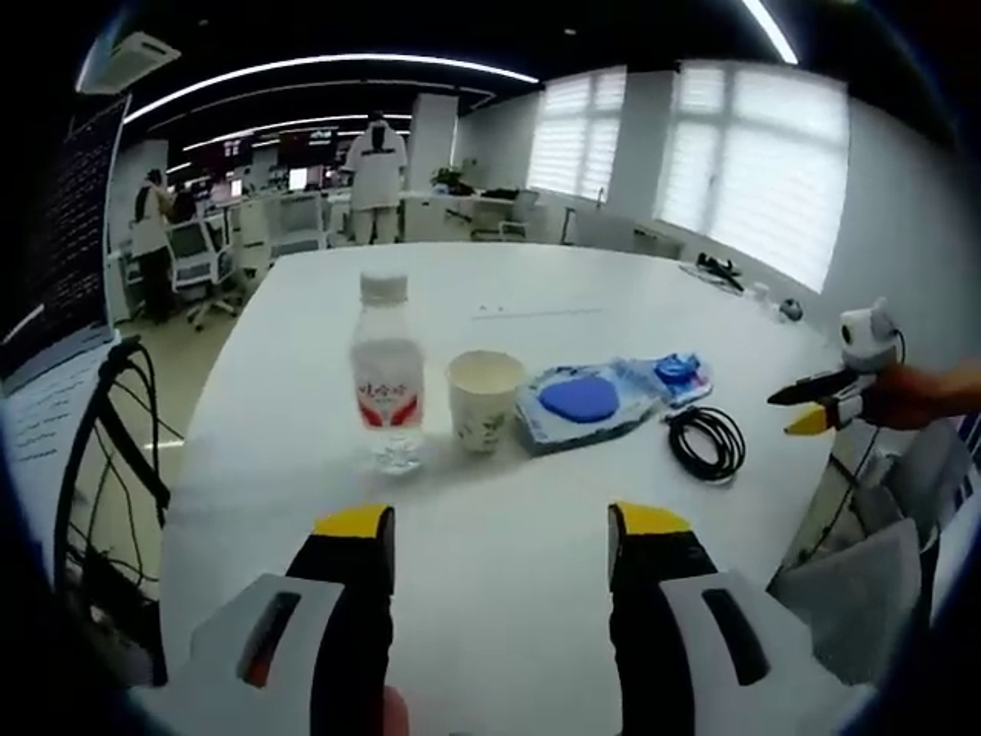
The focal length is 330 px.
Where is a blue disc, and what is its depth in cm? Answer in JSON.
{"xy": [587, 399], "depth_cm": 38.6}
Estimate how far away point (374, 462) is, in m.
0.280
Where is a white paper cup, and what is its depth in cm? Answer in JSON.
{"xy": [485, 379], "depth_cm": 28.3}
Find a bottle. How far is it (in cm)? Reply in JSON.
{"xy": [387, 356], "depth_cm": 20.7}
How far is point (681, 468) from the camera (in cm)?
31.5
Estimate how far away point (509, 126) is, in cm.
441.0
